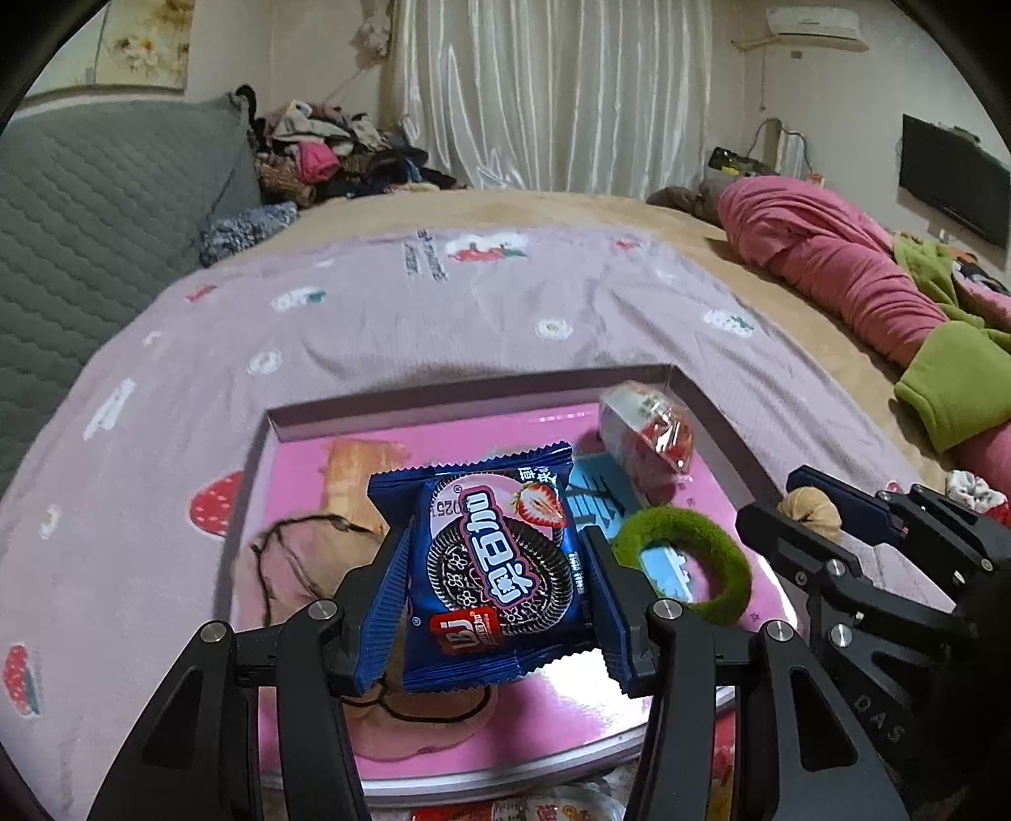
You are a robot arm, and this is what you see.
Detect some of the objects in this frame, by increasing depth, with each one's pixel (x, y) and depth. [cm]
- green fuzzy ring: [698, 536]; 18.8 cm
- brown wrapped snack: [351, 464]; 20.4 cm
- pile of clothes: [308, 154]; 109.8 cm

